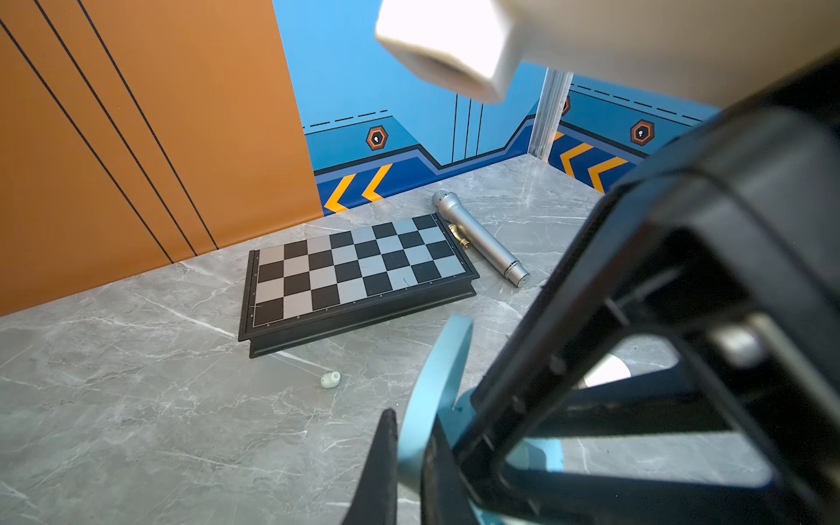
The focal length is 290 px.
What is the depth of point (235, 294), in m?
0.45
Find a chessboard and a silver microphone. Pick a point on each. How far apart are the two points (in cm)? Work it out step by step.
Chessboard: pixel (328, 285), depth ≈ 40.7 cm
Silver microphone: pixel (453, 212), depth ≈ 53.1 cm
Offset across the image ≈ 22.2 cm
Depth offset = 53.1 − 40.7 = 12.4 cm
Straight-line distance = √(offset across the image² + depth offset²) = √(22.2² + 12.4²) = 25.4 cm
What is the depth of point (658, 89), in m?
0.07
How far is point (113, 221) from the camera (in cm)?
45.0
